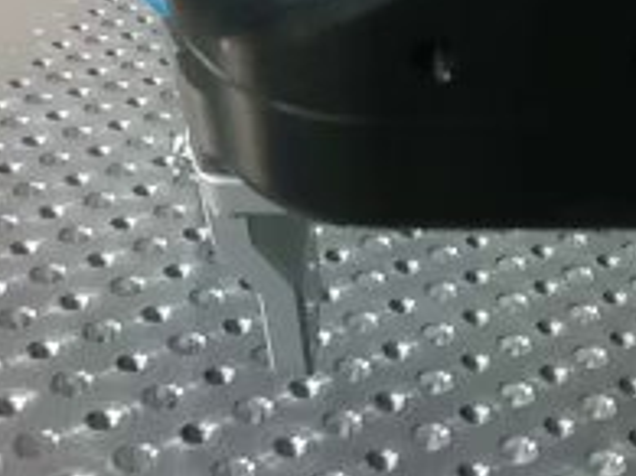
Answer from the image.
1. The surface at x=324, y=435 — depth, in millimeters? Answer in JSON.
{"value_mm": 216}
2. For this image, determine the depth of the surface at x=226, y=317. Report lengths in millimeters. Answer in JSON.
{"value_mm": 250}
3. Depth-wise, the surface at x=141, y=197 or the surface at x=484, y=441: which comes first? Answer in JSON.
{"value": "surface at x=484, y=441"}
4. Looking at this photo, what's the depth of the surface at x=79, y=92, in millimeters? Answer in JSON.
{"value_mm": 359}
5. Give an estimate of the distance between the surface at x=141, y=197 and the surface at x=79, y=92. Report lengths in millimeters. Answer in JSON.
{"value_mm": 78}
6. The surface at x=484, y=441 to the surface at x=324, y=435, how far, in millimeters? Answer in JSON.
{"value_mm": 36}
